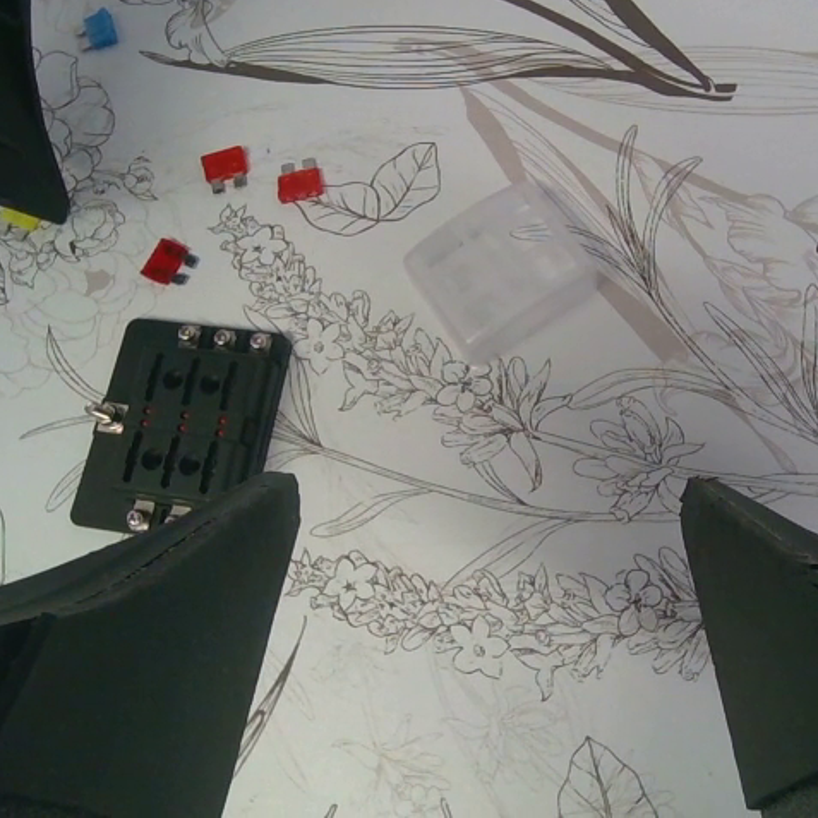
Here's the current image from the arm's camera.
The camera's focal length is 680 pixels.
Q1. Please estimate how far the blue fuse lies ahead of the gripper tips along its pointing axis. Tell me briefly.
A1. 26.3 cm or so.

Q2. How far should the hand move laterally to line up with the blue fuse? Tell me briefly.
A2. Best guess: 18.7 cm left.

